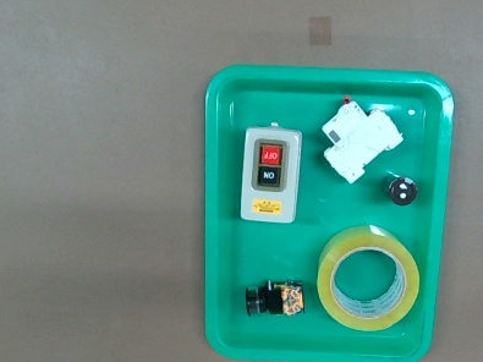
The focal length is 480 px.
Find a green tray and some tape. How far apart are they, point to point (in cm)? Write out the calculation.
Green tray: at (247, 253), depth ≈ 56.2 cm
Tape: at (374, 314), depth ≈ 52.9 cm
Gap in the image plane ≈ 16.0 cm
Depth gap = 56.2 − 52.9 = 3.3 cm
Total distance = √(gap in the image plane² + depth gap²) = √(16.0² + 3.3²) = 16.3 cm
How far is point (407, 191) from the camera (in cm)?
50.0
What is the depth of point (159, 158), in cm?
54.2
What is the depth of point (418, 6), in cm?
50.4
